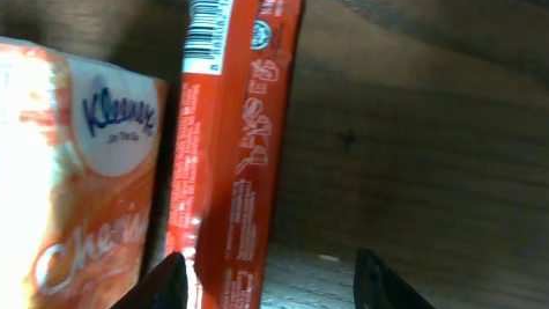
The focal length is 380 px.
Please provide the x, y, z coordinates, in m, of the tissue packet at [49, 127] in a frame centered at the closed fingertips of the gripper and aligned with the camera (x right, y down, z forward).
-0.039, -0.038, -0.027
